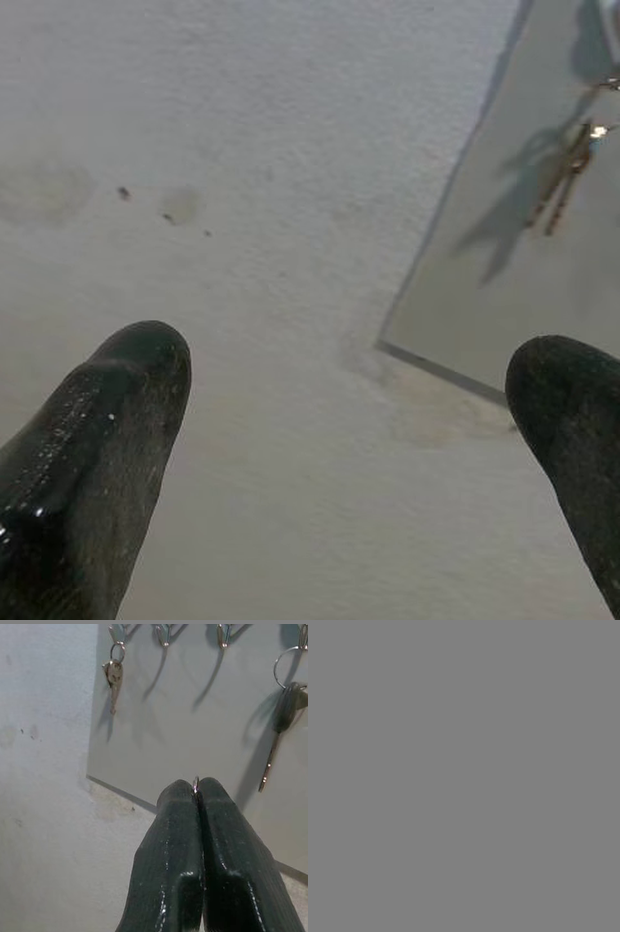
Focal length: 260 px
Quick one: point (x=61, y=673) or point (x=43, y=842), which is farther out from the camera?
point (x=43, y=842)
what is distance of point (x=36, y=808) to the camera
roughly 45.8 cm
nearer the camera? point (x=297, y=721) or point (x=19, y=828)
point (x=297, y=721)
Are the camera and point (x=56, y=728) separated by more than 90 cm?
no
